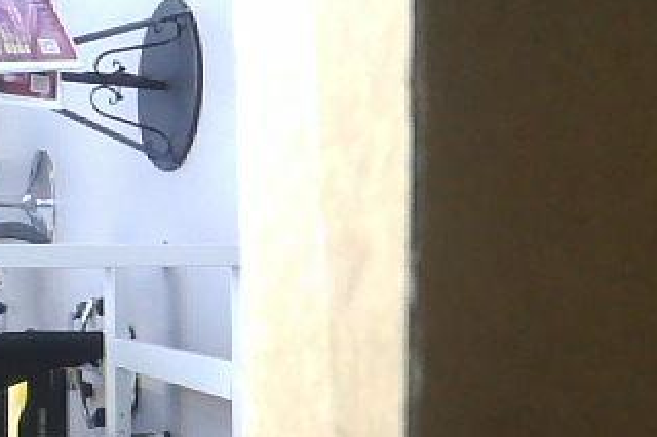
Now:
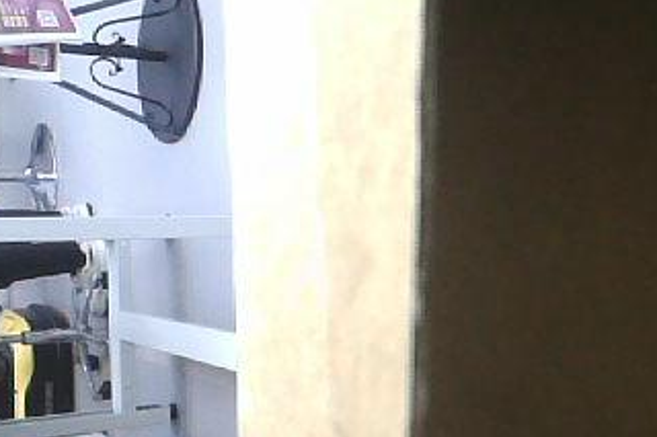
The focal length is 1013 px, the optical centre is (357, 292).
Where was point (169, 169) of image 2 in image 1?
[167, 197]
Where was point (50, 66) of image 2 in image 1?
[50, 94]
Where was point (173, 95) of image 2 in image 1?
[172, 124]
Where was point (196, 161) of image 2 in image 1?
[194, 189]
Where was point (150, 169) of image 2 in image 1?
[149, 197]
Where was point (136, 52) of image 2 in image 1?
[137, 81]
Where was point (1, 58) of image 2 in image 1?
[1, 85]
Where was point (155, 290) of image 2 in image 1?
[151, 317]
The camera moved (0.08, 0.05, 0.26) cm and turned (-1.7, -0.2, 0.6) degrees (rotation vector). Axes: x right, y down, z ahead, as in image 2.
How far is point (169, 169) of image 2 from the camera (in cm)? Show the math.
Same point in image 1: (167, 197)
Lens distortion: small
Corrected for the turn = (167, 197) rotated by (1.7, 0.2, -0.6) degrees = (169, 169)
Parallax in x = 169 - 169 = 0 px, too small to triangulate
Depth ~ 250.3 cm
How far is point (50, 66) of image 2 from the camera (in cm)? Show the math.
Same point in image 1: (50, 94)
Lens distortion: small
Corrected for the turn = (50, 94) rotated by (1.7, 0.2, -0.6) degrees = (50, 66)
Parallax in x = 50 - 50 = 0 px, too small to triangulate
Depth ~ 225.1 cm
